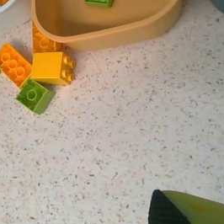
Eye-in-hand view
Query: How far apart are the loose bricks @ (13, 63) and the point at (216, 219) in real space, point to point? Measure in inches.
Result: Approximately 14.3 in
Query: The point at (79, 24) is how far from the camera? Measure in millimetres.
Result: Approximately 400 mm
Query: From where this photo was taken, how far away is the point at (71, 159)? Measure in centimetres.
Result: Approximately 37.5 cm
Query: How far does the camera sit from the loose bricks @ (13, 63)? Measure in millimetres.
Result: Approximately 401 mm
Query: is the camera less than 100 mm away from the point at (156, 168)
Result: No
